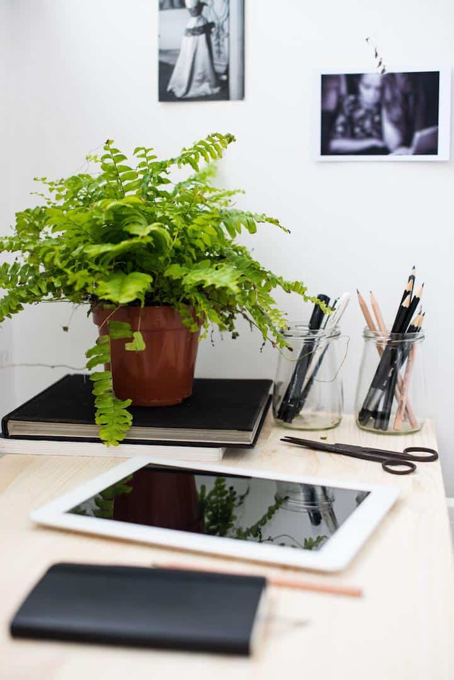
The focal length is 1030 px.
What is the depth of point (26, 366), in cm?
117.7
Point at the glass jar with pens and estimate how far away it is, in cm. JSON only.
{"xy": [393, 367], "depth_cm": 96.8}
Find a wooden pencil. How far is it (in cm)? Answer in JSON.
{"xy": [271, 578], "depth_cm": 68.2}
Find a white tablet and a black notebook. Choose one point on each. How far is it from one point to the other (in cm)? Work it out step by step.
White tablet: at (224, 512), depth ≈ 78.0 cm
Black notebook: at (145, 609), depth ≈ 63.9 cm
Gap across the image ≈ 6.1 cm
Depth gap = 78.0 − 63.9 = 14.1 cm
Straight-line distance = √(gap across the image² + depth gap²) = √(6.1² + 14.1²) = 15.4 cm
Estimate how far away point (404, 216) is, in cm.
106.6
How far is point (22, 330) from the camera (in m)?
1.171
